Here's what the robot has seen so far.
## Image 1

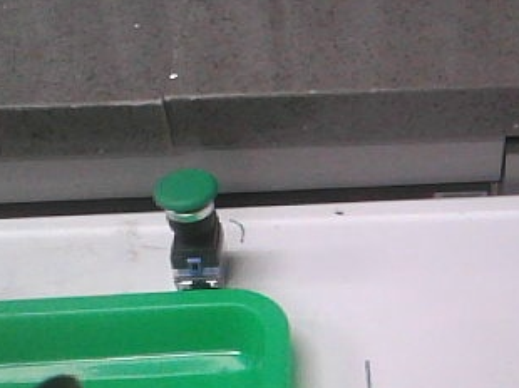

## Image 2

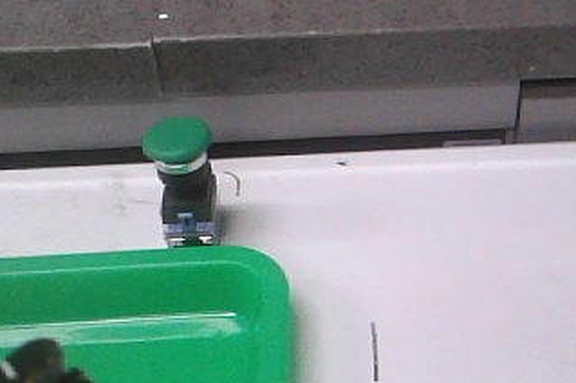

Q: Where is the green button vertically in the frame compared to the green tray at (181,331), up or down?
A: Up.
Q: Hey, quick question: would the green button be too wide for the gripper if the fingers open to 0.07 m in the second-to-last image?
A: No.
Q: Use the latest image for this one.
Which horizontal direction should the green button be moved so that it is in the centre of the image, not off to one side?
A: Right.
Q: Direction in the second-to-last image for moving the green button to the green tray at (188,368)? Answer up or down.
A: Down.
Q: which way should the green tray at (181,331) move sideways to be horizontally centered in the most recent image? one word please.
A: Right.
